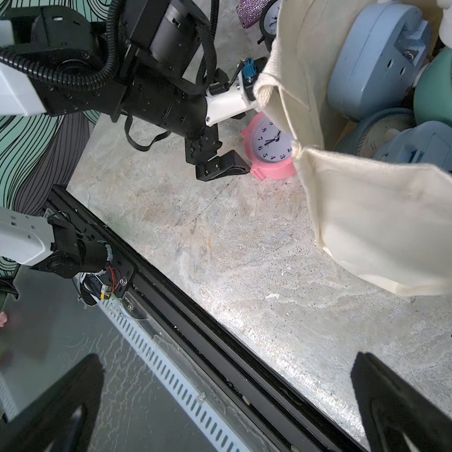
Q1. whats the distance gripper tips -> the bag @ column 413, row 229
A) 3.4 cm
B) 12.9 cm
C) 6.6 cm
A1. B

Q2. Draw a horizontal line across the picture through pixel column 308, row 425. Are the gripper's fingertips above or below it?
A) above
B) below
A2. A

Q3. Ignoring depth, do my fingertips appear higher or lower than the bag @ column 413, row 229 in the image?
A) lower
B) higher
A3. A

